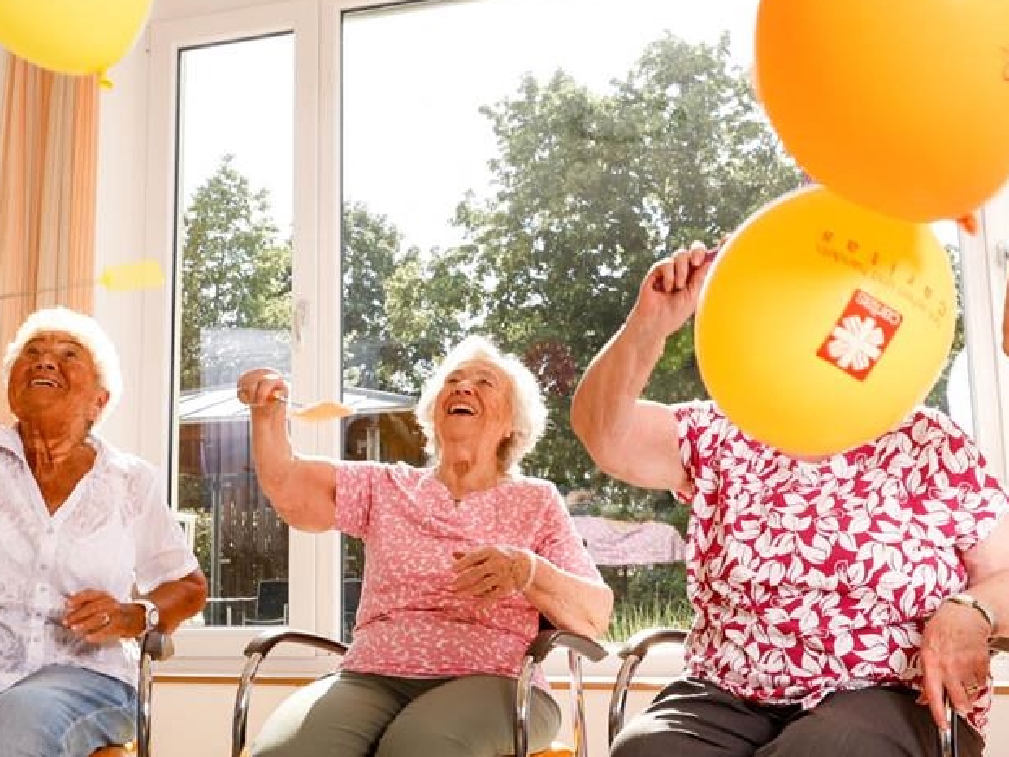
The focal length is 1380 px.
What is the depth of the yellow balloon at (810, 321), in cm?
141.3
